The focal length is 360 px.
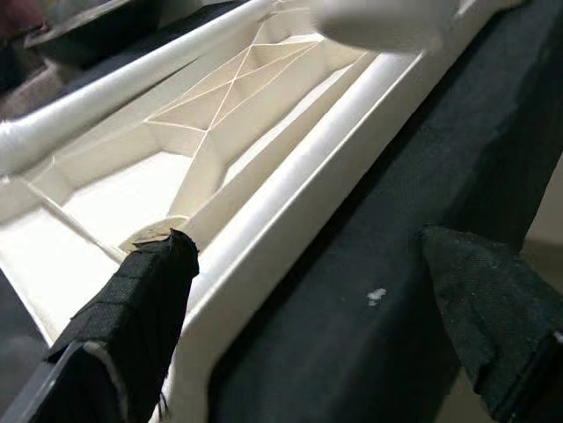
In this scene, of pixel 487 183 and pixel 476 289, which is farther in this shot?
pixel 487 183

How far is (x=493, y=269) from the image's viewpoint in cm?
7.1

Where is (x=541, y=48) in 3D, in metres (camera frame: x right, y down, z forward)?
(0.168, -0.106, 0.230)

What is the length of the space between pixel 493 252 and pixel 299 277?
0.09 meters

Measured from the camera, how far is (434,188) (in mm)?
168

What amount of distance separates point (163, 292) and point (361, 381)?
0.265 feet

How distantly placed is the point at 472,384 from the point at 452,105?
181 mm

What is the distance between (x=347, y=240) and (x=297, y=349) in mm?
54

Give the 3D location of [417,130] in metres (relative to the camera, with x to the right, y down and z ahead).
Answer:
(0.077, -0.046, 0.204)

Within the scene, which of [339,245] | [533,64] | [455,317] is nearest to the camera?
[455,317]

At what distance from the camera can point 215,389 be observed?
0.13 m

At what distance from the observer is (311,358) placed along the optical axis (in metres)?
0.13

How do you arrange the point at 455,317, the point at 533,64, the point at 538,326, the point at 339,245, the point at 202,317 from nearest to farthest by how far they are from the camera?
the point at 538,326 < the point at 455,317 < the point at 202,317 < the point at 339,245 < the point at 533,64

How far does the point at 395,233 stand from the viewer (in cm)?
15.7

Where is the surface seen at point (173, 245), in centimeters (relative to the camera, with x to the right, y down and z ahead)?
(-2.7, 0.9, 8.8)

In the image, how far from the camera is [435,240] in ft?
0.31

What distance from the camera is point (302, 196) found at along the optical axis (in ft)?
0.49

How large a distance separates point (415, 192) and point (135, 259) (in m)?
0.13

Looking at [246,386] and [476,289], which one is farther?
[246,386]

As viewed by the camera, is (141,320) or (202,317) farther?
(202,317)

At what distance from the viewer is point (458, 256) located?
0.274 feet

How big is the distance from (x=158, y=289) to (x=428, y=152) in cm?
15.9

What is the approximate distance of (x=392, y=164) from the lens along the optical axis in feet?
0.62
